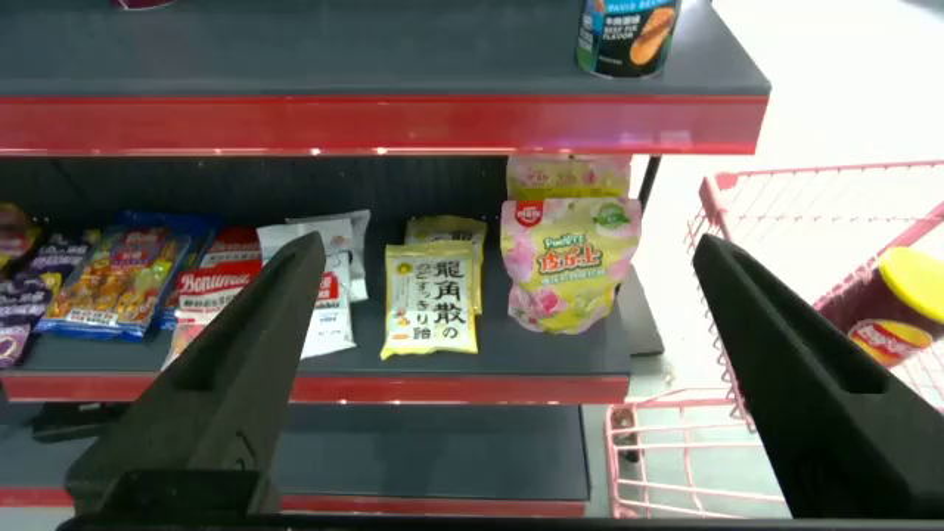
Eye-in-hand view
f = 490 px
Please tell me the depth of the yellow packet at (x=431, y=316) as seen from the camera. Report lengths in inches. 26.8 in
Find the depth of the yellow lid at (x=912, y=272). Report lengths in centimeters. 36.2 cm
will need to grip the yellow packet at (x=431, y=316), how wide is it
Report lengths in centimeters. 12.0 cm
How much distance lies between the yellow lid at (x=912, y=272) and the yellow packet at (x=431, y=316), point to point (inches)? 19.8 in
